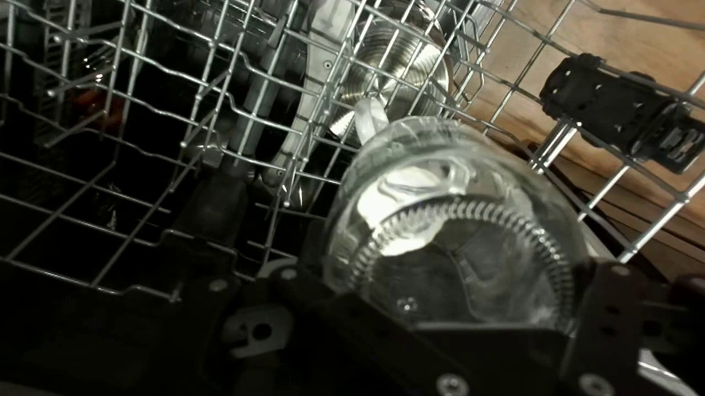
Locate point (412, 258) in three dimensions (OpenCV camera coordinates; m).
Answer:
(0.019, 0.020, 0.133)

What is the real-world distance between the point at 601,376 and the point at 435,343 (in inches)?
1.25

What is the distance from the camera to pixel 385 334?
8.6 centimetres

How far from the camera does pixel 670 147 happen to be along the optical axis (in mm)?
248

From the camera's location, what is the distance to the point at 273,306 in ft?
0.359

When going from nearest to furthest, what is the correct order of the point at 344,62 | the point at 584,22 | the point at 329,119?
the point at 344,62
the point at 329,119
the point at 584,22

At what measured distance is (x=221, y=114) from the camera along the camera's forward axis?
399 millimetres

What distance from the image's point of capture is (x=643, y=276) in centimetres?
11.6

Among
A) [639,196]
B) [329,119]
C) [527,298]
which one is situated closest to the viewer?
[527,298]

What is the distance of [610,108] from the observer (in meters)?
0.307

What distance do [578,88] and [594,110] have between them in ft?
0.120

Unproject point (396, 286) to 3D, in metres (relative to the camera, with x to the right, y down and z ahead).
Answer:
(0.014, 0.029, 0.134)

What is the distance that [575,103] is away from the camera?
344 millimetres

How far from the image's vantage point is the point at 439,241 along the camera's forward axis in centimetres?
12.8

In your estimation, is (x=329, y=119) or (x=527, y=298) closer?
(x=527, y=298)

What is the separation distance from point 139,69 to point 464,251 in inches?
14.27

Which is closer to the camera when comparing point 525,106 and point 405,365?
point 405,365

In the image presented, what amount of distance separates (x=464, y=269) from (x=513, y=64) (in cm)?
98.1

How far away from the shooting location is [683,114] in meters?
0.249

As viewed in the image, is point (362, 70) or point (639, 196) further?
point (639, 196)

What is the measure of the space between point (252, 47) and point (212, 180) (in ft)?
0.422

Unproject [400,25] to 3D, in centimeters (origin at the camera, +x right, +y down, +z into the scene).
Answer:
(3.9, -15.1, 34.9)

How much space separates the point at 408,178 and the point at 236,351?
0.071 meters
